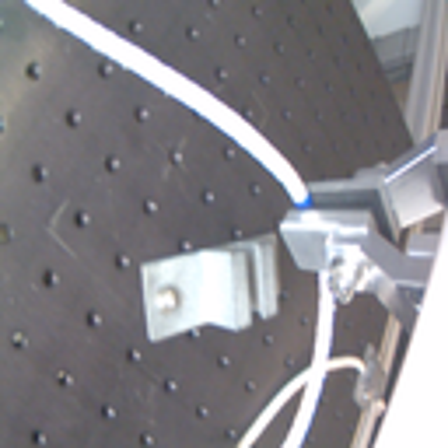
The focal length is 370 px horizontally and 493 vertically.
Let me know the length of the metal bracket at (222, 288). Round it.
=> Approx. 7 centimetres.
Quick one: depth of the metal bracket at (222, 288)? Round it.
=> Approx. 18 centimetres.
